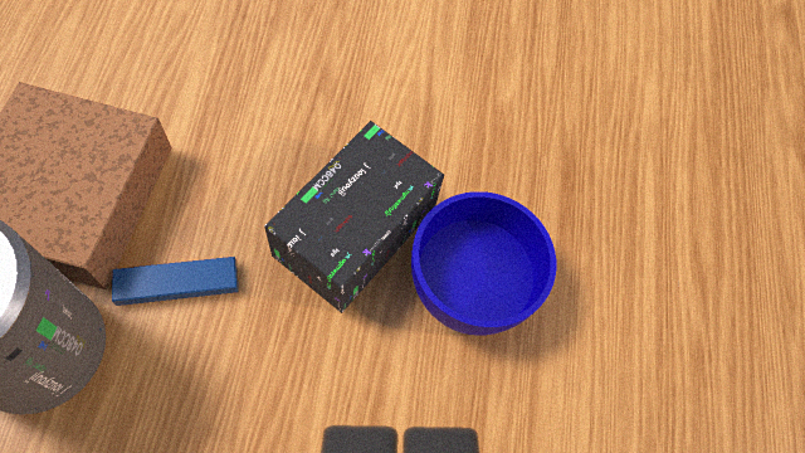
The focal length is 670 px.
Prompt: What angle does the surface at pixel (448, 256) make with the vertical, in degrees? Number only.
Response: 90

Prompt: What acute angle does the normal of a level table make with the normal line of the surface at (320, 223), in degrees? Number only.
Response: 0

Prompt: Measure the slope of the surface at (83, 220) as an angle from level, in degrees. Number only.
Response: 0

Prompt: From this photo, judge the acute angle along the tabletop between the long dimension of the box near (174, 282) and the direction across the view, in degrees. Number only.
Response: 9

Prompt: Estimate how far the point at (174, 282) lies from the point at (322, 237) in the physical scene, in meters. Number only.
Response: 0.096

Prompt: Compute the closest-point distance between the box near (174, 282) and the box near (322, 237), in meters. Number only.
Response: 0.021

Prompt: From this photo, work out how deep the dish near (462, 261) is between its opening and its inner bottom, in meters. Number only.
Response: 0.028

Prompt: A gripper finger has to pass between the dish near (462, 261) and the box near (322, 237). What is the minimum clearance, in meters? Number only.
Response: 0.006

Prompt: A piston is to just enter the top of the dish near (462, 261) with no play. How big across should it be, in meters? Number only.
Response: 0.077

